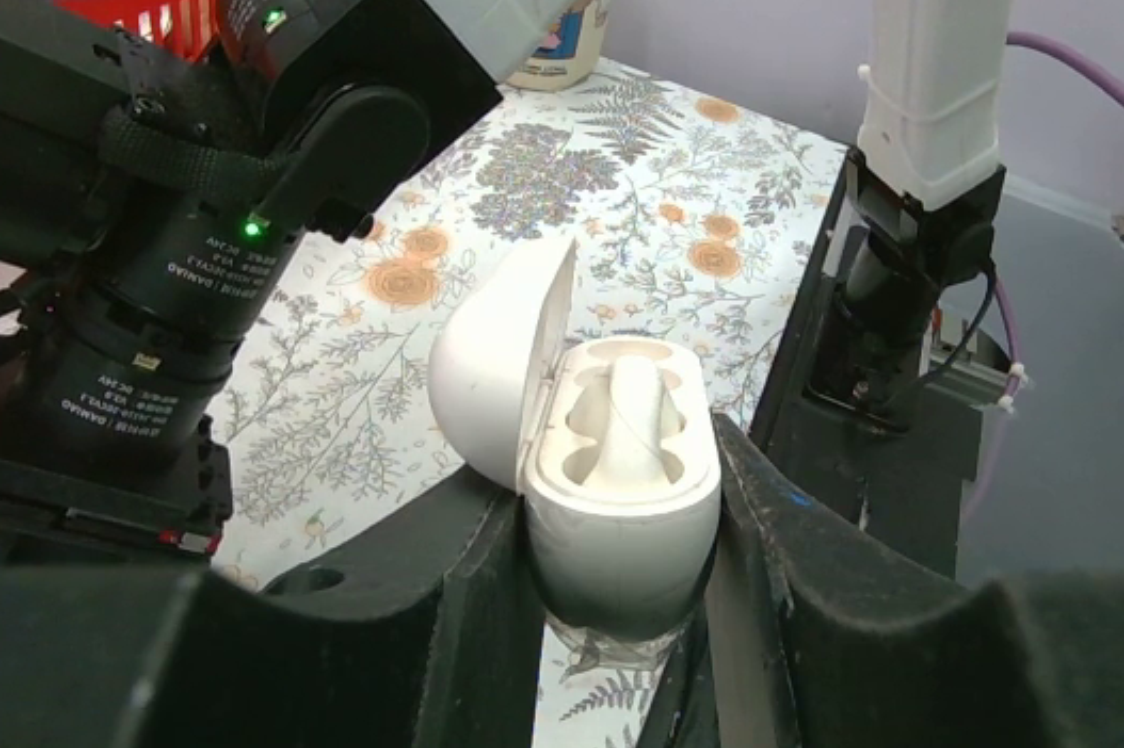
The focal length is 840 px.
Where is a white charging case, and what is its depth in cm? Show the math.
Pixel: (596, 429)
Edge pixels: (494, 270), (694, 600)
Size in the image = √((694 − 494)² + (600 − 270)²) = 386 px
Physical size ≈ 4.8 cm
Distance = focal length × physical size / size in the image = 840 × 4.8 / 386 = 10.4 cm
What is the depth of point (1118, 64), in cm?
69.5
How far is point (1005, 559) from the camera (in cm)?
46.8
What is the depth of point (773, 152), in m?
0.733
